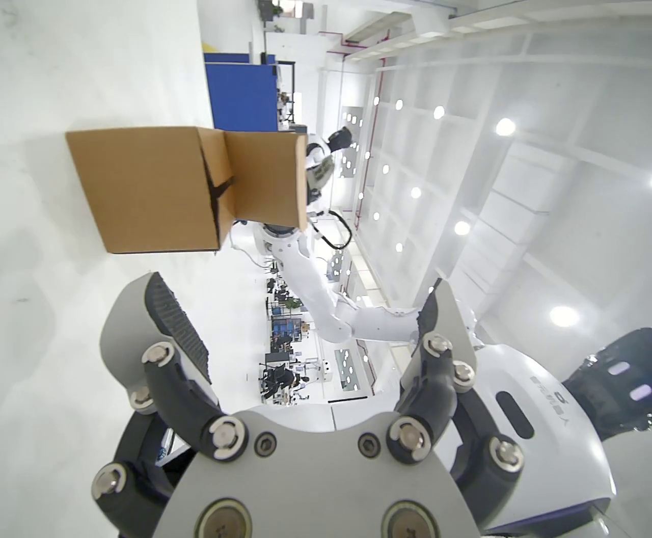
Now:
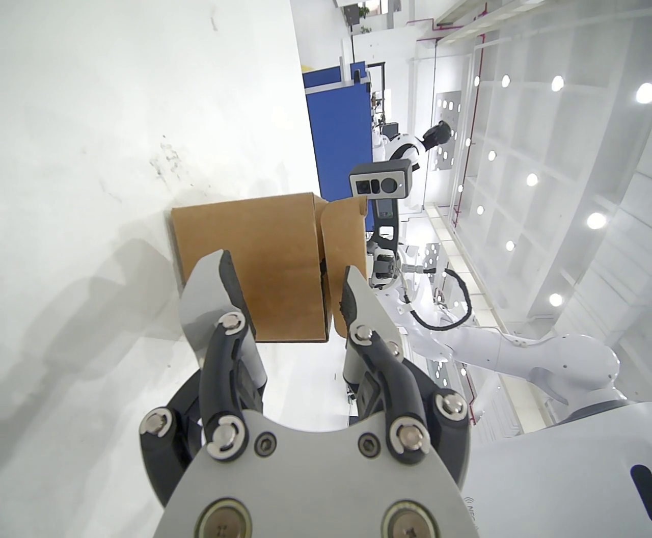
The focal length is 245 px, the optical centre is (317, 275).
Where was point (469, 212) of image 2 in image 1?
[367, 217]
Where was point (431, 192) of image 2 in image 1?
[337, 197]
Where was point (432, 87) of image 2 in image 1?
[338, 100]
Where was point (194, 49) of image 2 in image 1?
out of view
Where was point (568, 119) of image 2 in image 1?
[444, 143]
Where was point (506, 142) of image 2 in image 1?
[397, 159]
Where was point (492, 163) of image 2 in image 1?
[386, 176]
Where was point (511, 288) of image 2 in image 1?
[400, 283]
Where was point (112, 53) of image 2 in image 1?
out of view
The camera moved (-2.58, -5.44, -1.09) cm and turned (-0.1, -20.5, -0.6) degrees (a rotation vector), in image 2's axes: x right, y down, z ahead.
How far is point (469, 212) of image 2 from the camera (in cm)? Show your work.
Match in image 1: (367, 217)
Lens distortion: small
Corrected for the turn = (367, 217) rotated by (0.1, 20.5, 0.6) degrees = (471, 209)
Disparity in y = 209 − 212 = -3 px, too small to triangulate
Depth ≈ 695.7 cm
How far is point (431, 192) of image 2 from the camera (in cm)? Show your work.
Match in image 1: (337, 197)
Lens distortion: small
Corrected for the turn = (337, 197) rotated by (0.1, 20.5, 0.6) degrees = (433, 189)
Disparity in y = 189 − 192 = -3 px, too small to triangulate
Depth ≈ 718.3 cm
